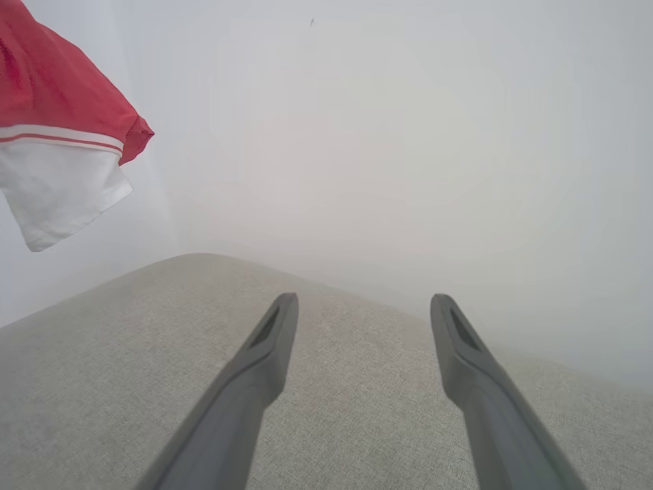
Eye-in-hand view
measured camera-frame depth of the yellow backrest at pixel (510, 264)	Not in this picture
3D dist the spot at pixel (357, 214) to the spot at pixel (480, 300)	0.225 metres
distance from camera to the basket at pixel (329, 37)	Basket not visible
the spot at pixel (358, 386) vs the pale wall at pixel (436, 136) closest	The spot at pixel (358, 386)
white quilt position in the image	Not found
